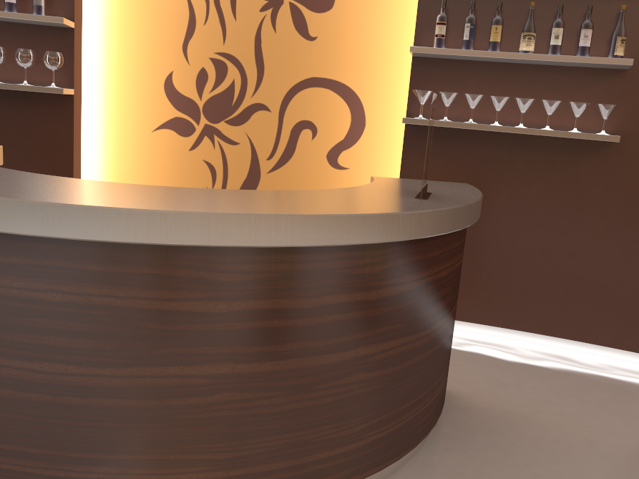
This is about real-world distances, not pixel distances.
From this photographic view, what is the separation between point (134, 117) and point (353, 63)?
69.5 inches

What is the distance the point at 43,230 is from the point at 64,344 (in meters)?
0.35

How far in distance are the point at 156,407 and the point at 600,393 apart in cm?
261

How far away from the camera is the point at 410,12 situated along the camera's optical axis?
4.70 metres

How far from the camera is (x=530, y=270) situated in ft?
13.4

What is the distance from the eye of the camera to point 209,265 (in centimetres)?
188

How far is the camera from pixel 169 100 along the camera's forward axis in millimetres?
4954

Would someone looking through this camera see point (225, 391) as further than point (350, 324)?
No

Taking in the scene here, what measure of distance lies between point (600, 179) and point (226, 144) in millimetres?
2723

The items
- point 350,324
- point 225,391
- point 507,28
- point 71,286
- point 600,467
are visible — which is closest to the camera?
point 71,286

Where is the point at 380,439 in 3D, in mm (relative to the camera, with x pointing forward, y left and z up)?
(2372, -228, -749)

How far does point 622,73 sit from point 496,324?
5.69 feet

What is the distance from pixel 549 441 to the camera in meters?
2.93

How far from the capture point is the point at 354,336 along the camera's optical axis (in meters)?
2.16

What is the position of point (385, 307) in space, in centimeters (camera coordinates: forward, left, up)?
(223, -23, -24)

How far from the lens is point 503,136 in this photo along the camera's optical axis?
13.1 ft

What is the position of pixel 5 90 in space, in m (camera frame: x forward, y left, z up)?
(4.15, 2.04, 0.97)

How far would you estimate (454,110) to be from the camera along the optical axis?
4043 mm

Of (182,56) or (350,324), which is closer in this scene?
(350,324)

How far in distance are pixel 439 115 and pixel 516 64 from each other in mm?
557

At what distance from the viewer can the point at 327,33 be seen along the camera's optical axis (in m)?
4.78

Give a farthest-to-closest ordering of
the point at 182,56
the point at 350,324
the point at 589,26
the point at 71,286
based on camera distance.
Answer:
the point at 182,56 > the point at 589,26 > the point at 350,324 > the point at 71,286

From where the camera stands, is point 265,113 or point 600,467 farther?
point 265,113
